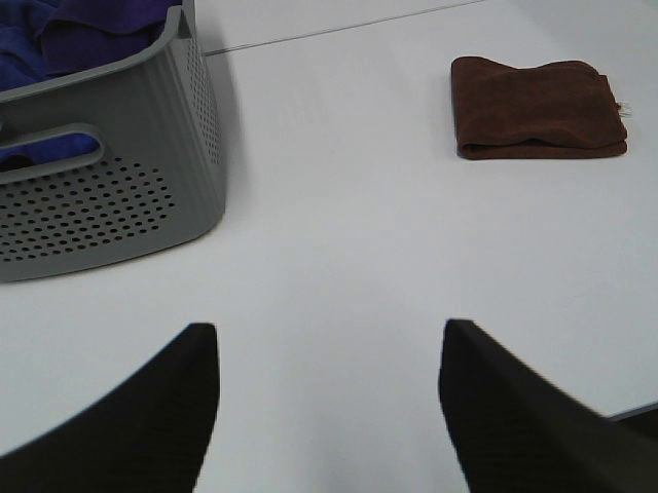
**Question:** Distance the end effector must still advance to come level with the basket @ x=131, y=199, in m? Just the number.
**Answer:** 0.289

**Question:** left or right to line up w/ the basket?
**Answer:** left

